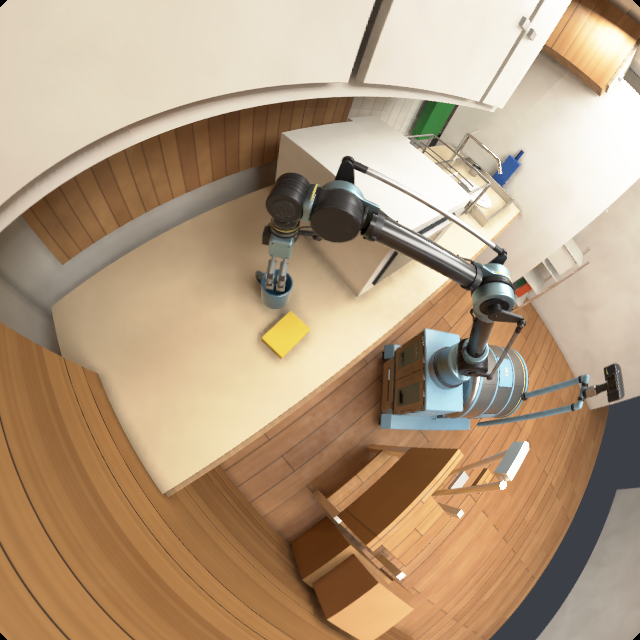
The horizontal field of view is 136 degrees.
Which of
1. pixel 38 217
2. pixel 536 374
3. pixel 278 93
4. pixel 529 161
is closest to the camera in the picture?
pixel 278 93

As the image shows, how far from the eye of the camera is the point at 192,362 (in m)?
0.694

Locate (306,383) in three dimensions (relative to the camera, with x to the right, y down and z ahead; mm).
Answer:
(-38, 178, 741)

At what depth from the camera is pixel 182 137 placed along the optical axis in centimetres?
67.7

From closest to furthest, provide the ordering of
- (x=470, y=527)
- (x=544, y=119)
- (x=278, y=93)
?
1. (x=278, y=93)
2. (x=544, y=119)
3. (x=470, y=527)

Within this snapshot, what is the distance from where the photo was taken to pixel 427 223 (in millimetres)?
667

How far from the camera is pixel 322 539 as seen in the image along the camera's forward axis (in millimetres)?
1073

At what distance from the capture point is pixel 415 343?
4.309 feet

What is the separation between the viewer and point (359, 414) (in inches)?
63.95

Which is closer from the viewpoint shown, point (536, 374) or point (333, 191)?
point (333, 191)

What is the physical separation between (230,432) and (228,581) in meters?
0.431

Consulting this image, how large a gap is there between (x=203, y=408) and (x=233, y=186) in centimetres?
95.9

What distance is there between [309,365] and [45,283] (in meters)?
1.117

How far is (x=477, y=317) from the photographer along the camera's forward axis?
660mm

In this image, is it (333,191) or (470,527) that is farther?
(470,527)

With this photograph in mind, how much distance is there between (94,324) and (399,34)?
109.0 cm

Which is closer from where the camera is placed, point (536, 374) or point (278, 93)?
point (278, 93)

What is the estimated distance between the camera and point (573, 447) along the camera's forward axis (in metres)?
1.847

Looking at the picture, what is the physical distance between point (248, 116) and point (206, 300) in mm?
692

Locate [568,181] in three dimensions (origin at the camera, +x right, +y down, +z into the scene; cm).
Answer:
(162.8, -90.7, 105.9)

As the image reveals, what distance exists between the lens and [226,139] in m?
0.805

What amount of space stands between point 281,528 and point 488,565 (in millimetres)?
1838

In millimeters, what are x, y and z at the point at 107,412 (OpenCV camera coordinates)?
(-573, 249, 539)
